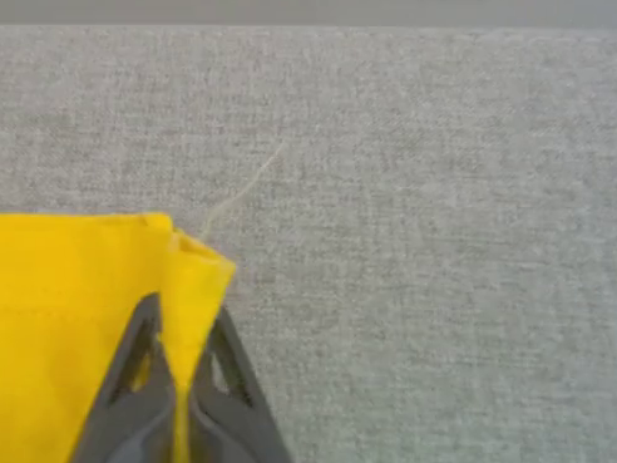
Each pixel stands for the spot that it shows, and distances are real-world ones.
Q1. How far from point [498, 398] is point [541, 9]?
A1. 0.573 meters.

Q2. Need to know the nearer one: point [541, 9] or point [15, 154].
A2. Point [15, 154].

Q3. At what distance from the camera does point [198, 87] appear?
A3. 0.149 meters.

